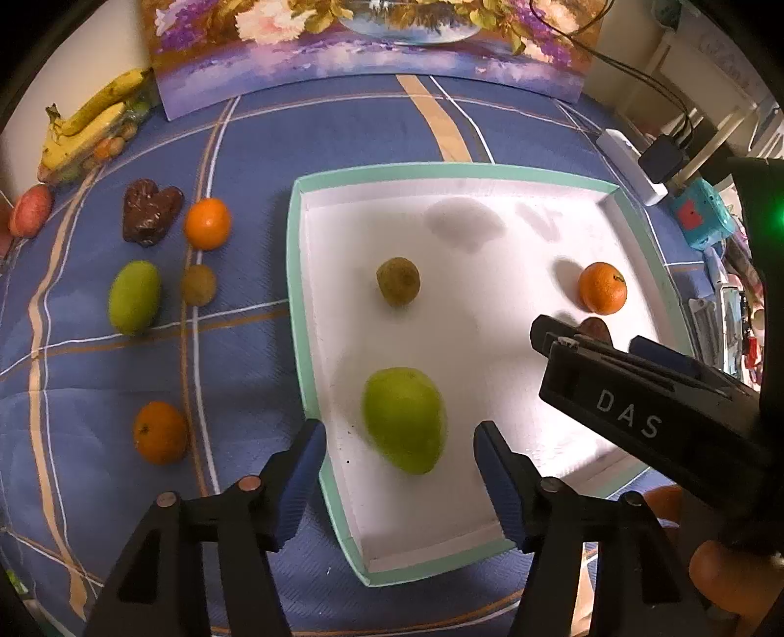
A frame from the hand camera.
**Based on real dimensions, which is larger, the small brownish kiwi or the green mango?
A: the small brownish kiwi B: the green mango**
B

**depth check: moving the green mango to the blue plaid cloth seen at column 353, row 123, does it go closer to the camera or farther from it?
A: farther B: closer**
A

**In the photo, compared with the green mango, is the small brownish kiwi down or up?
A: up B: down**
A

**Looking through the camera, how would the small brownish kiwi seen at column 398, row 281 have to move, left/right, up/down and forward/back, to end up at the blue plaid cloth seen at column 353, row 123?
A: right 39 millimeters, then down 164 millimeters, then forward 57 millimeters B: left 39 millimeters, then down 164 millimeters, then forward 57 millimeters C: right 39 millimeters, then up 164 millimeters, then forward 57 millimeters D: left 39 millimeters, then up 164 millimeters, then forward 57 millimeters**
D

